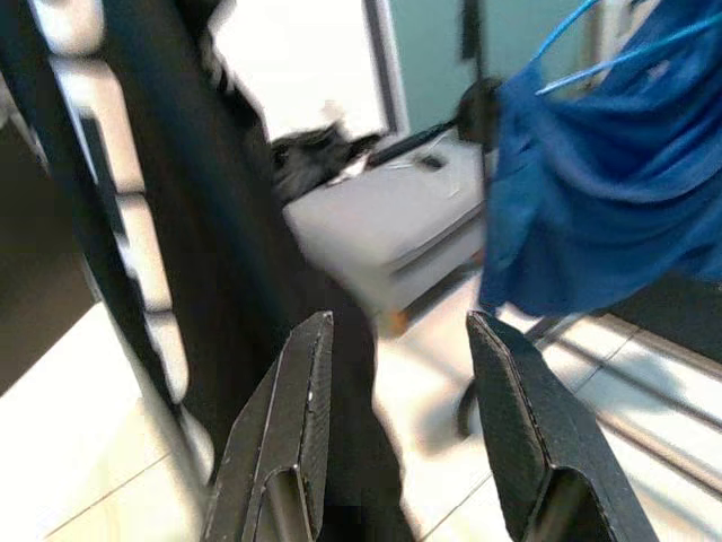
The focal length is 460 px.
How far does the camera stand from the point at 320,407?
0.080 m

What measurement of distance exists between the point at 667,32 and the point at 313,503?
1.912 ft

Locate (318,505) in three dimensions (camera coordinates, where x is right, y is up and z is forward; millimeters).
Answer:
(-7, -38, 70)

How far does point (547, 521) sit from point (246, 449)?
47mm

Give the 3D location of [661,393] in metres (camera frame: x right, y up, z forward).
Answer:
(0.601, -0.266, 0.912)

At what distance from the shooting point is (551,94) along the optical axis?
48.5 centimetres

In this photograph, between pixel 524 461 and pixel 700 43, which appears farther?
pixel 700 43

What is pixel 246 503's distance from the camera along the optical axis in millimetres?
63

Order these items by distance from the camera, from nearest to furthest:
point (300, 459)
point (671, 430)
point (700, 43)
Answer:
1. point (300, 459)
2. point (700, 43)
3. point (671, 430)

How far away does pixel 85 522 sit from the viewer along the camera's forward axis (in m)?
0.982

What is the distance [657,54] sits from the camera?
468mm

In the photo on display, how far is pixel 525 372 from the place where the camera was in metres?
0.081

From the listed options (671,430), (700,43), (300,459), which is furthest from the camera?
(671,430)

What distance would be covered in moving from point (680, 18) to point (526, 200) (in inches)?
9.22

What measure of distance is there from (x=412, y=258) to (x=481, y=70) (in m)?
0.425

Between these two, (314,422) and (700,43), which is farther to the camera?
(700,43)

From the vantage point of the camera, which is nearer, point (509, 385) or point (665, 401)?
point (509, 385)

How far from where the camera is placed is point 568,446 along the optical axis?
69 millimetres

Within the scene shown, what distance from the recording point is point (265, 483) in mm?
66

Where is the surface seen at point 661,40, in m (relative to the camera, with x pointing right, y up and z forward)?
(0.307, 0.231, 0.469)

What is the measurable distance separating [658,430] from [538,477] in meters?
0.992

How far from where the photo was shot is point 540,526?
0.221ft
